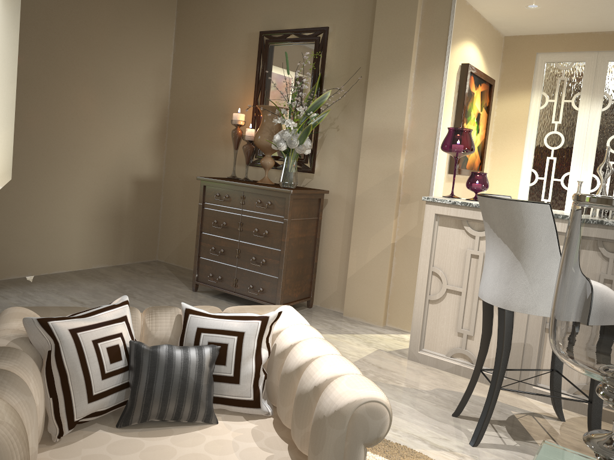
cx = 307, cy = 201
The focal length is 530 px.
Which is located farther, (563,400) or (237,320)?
(563,400)

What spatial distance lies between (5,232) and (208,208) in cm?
134

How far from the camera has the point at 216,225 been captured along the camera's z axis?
3.61 metres

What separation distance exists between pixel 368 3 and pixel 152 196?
236 cm

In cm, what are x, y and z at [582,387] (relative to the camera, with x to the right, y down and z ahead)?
(123, 83, 237)

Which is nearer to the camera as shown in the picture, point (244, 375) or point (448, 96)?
point (244, 375)

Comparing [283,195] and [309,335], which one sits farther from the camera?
[283,195]

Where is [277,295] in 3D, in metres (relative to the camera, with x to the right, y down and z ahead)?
(-0.18, 0.59, 3.30)

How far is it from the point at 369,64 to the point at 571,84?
4.94ft

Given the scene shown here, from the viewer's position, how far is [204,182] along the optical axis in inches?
144

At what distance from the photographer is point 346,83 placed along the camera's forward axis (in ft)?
11.6

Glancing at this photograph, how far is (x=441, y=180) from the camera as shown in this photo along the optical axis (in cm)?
329

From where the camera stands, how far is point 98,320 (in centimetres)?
126

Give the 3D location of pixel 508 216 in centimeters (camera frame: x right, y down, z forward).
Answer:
(73, 5, 192)

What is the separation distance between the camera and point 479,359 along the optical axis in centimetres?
216

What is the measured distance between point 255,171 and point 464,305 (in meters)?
1.92

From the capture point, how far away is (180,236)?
446 cm

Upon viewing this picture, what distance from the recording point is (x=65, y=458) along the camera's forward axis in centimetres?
108

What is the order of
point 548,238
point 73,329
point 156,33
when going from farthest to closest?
1. point 156,33
2. point 548,238
3. point 73,329

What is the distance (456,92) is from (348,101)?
0.69m

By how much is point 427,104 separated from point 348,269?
116 cm

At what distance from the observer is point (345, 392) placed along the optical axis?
109cm

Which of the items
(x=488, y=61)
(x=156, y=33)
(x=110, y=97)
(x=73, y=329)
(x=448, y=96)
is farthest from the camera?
(x=156, y=33)
